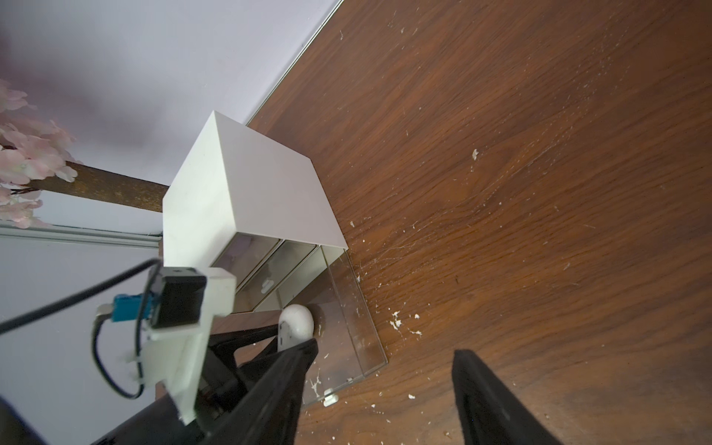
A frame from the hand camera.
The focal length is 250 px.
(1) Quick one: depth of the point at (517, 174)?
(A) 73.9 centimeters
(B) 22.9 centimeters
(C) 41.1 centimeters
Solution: (B)
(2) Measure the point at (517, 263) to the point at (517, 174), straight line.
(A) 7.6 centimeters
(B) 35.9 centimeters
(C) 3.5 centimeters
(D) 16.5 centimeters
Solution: (A)
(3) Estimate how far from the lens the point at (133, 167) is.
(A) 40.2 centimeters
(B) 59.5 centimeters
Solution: (B)
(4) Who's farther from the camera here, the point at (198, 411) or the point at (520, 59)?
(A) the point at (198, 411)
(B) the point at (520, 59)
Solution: (B)
